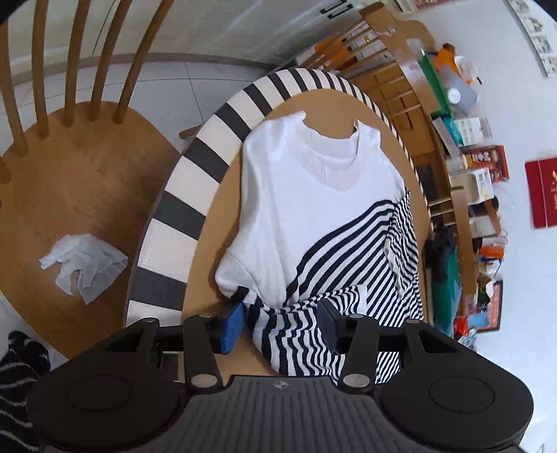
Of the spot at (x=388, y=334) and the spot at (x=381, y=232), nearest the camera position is the spot at (x=388, y=334).
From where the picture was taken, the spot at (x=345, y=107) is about 13.4 inches away.
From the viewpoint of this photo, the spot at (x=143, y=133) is 16.4 inches away.
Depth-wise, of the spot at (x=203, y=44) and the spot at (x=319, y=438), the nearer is the spot at (x=319, y=438).
